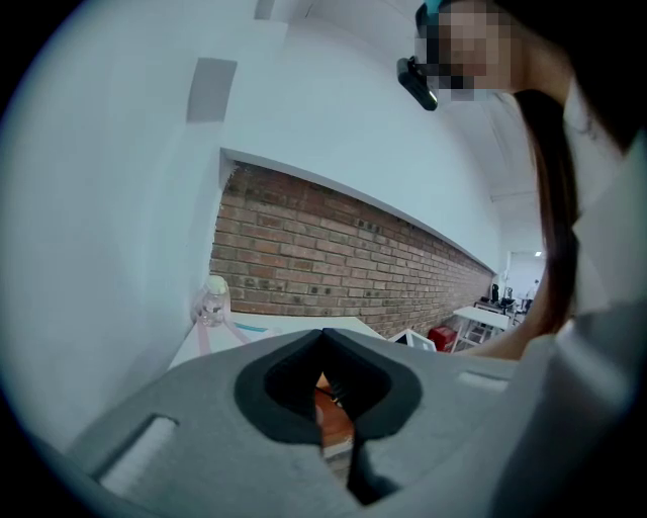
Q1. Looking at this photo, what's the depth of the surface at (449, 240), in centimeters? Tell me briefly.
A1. Relative to the camera, the surface at (449, 240) sits at a depth of 116.7 cm.

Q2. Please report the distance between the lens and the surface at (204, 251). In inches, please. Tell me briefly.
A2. From the viewpoint of this photo, the surface at (204, 251) is 21.2 in away.

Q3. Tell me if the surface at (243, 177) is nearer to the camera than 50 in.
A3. yes

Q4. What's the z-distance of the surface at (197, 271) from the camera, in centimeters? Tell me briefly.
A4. Seen from the camera, the surface at (197, 271) lies at a depth of 49.7 cm.

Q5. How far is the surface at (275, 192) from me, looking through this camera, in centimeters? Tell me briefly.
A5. The camera is separated from the surface at (275, 192) by 67.6 cm.

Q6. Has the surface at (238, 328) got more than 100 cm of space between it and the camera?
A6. no

